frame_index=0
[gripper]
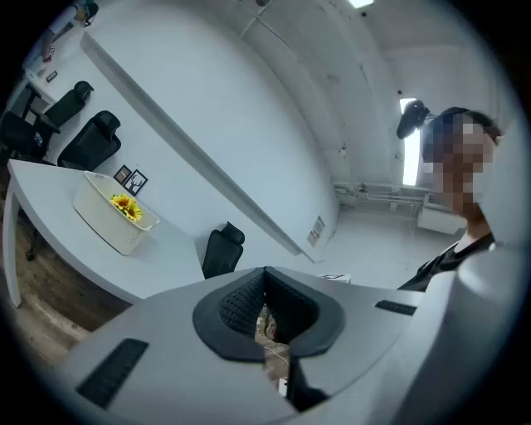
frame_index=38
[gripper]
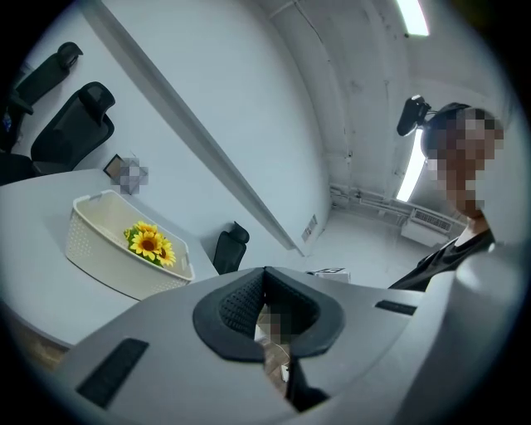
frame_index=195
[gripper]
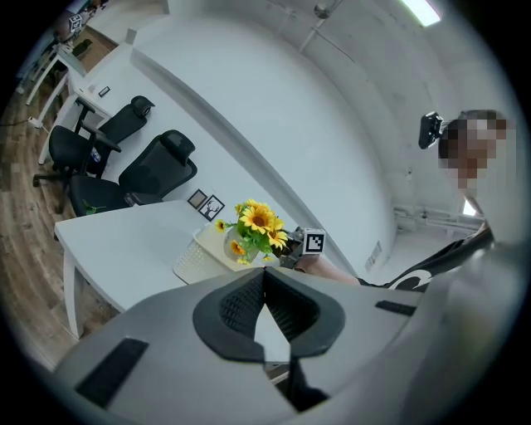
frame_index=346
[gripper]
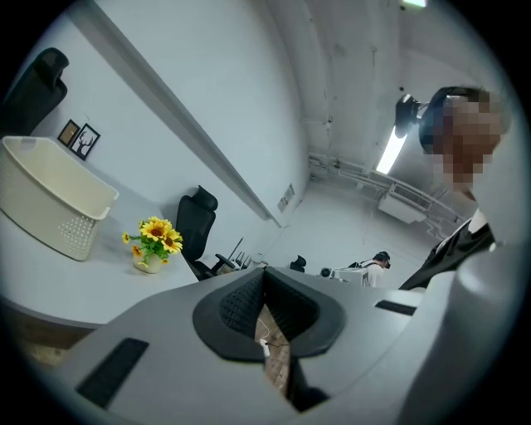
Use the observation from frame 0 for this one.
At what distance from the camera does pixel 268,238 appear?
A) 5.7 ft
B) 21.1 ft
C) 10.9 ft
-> A)
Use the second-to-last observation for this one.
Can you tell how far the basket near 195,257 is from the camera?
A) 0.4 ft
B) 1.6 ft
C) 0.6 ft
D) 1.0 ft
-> D)
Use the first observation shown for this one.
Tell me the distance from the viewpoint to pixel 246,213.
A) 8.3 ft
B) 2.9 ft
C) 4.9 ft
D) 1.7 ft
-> C)
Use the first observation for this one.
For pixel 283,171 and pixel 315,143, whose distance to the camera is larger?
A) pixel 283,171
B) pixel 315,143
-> B)
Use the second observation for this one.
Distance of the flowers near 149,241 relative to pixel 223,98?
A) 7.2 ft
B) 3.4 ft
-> B)
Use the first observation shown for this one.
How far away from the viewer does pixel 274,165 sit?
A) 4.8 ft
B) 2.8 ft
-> A)
